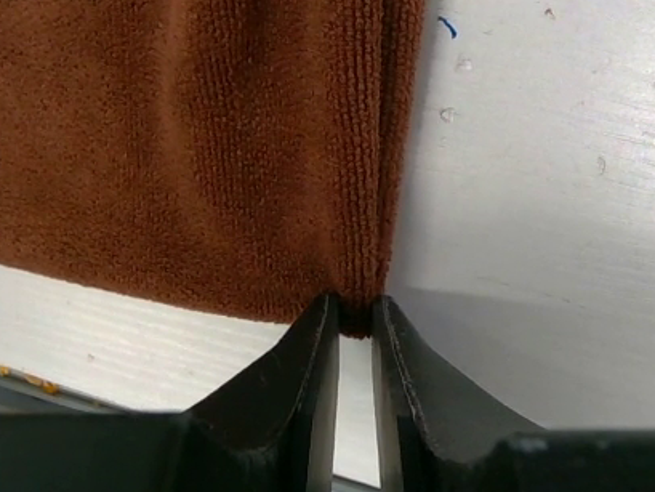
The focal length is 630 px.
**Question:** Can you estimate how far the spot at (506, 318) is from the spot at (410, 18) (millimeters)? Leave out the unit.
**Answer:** 73

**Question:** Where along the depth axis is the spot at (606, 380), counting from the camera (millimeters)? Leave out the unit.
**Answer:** 148

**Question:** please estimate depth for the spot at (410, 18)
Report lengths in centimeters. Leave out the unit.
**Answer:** 12.1

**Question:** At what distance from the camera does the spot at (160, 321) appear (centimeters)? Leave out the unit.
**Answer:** 18.3

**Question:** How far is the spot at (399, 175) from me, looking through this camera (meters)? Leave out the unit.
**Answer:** 0.137

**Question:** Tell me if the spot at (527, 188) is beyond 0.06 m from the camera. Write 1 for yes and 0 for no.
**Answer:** 1

